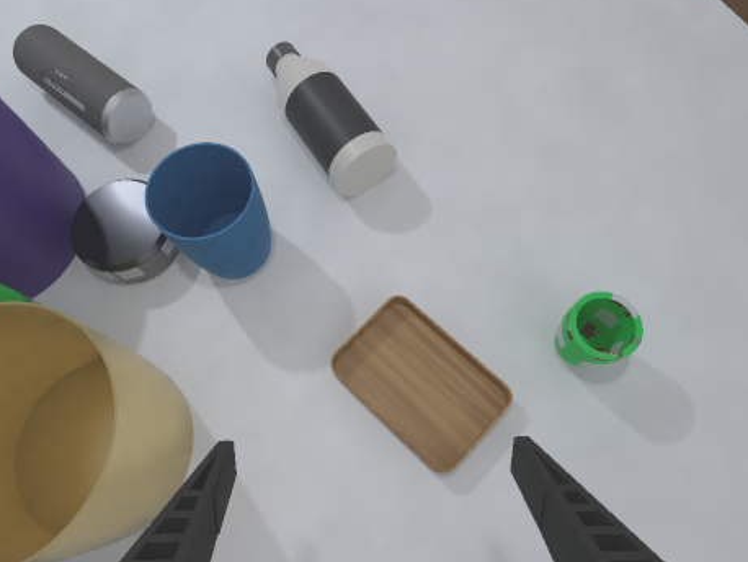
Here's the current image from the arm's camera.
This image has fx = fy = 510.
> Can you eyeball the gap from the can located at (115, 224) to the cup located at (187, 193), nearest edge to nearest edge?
0.4 in
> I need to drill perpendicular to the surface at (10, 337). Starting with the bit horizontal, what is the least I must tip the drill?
1°
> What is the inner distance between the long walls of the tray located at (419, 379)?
3.1 in
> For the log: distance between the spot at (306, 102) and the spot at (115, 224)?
7.3 in
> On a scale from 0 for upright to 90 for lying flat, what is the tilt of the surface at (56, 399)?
90°
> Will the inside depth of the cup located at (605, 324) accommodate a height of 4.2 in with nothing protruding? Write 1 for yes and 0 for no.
0
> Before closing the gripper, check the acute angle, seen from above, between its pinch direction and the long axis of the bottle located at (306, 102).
59°
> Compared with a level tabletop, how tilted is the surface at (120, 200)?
0°
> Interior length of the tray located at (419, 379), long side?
4.6 in
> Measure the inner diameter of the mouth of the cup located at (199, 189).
2.9 in
